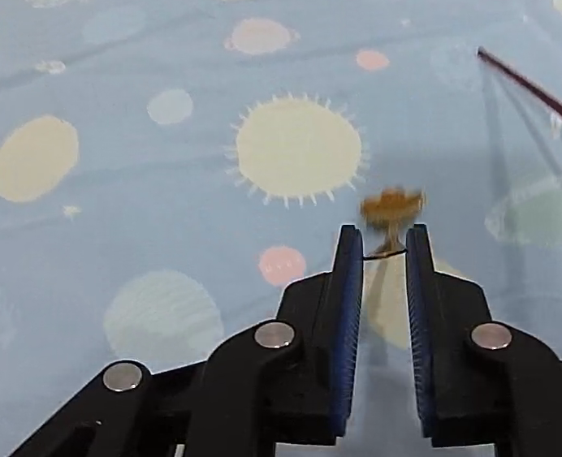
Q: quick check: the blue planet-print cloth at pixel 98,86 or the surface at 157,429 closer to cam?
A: The surface at 157,429
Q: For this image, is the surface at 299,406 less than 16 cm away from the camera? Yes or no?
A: Yes
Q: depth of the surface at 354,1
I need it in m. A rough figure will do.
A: 0.30 m
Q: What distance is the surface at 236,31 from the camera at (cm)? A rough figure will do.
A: 28 cm
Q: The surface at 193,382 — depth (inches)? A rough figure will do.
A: 3 in
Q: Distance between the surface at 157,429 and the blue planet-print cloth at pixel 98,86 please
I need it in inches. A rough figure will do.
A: 9 in
